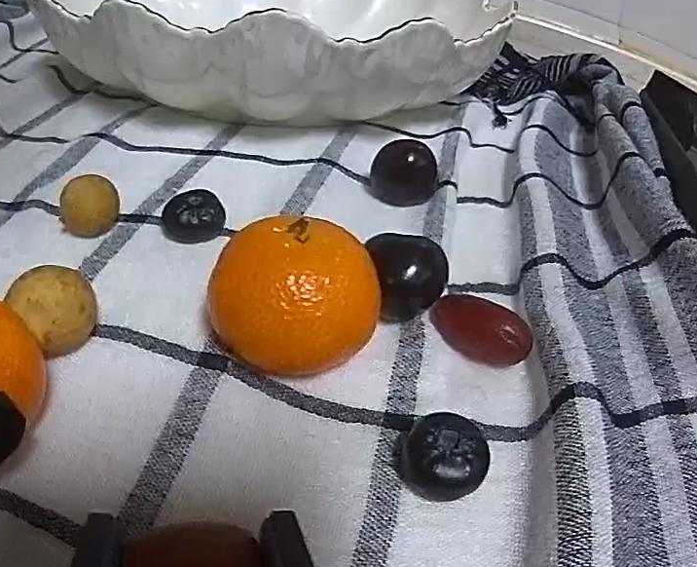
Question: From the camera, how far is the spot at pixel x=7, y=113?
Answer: 27.9 centimeters

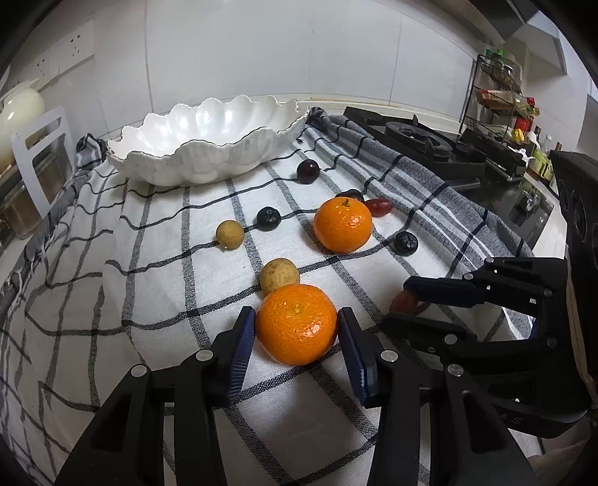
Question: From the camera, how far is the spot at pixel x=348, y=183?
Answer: 25.8 centimeters

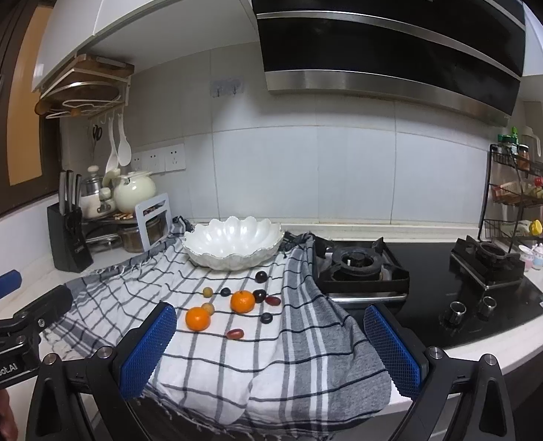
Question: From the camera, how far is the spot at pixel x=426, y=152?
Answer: 61.1 centimeters

